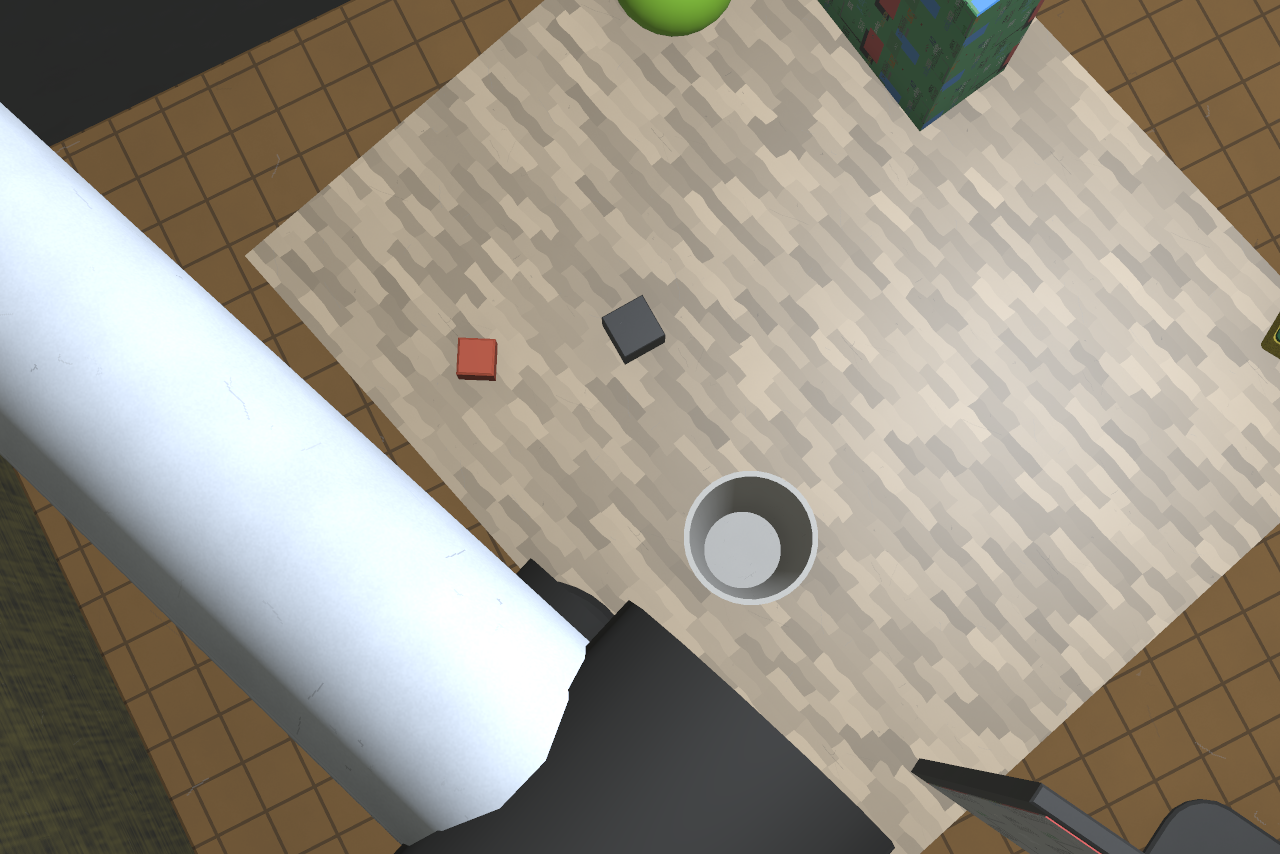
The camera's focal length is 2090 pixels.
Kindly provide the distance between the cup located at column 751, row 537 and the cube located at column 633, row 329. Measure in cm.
13.4 cm.

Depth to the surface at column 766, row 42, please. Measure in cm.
121.3 cm.

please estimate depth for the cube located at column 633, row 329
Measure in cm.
116.4 cm.

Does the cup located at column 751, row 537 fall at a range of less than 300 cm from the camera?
Yes.

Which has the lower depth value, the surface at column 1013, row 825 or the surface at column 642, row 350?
The surface at column 1013, row 825.

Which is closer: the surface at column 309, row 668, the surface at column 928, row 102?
The surface at column 309, row 668.

